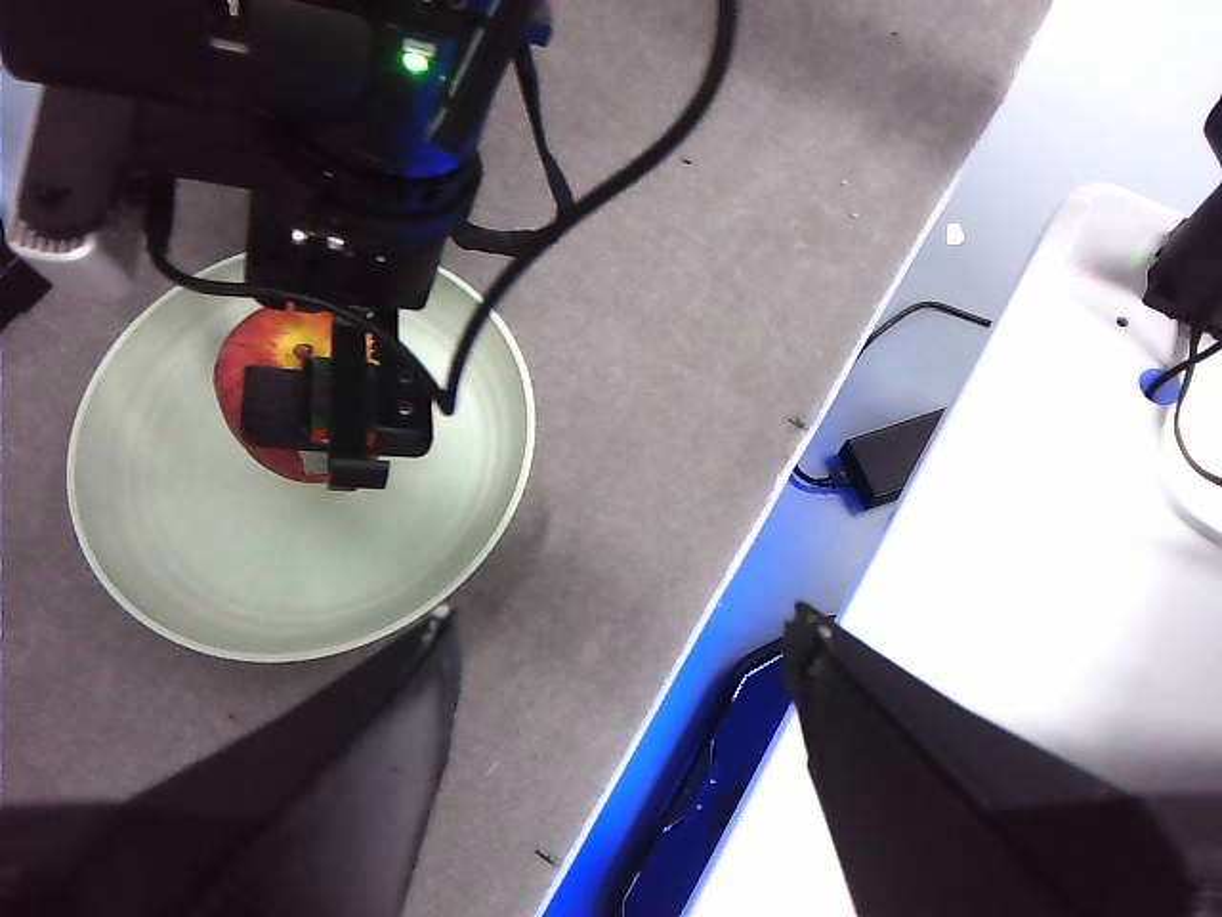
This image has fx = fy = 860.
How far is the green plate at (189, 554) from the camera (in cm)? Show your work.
Physical size ≈ 19.3 cm
Edge pixels: (66, 462), (517, 503)
Size in pixels = √((517 − 66)² + (503 − 462)²) = 453 px
Distance = focal length × physical size / size in pixels = 860 × 19.3 / 453 = 36.6 cm
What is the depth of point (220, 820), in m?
0.070
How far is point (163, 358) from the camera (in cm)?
40.5
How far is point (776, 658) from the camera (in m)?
1.096
